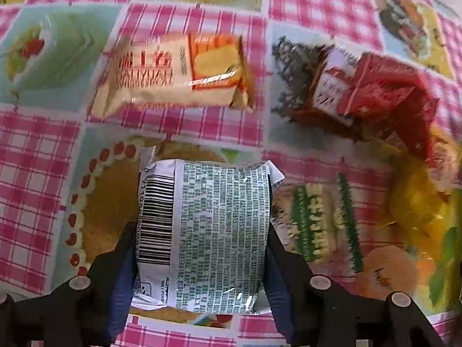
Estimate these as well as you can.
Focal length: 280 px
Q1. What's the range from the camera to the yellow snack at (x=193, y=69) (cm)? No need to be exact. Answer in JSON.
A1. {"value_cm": 16}

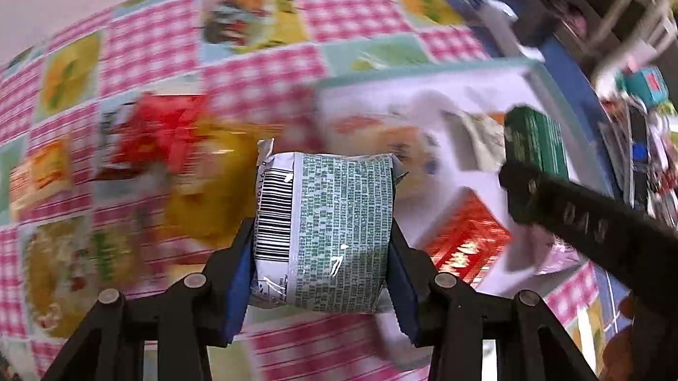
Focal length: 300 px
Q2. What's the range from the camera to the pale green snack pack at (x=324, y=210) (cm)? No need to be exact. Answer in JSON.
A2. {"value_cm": 10}

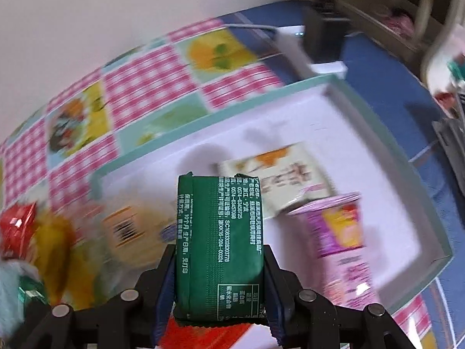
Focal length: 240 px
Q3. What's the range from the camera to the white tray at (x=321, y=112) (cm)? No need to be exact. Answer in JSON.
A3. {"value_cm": 24}

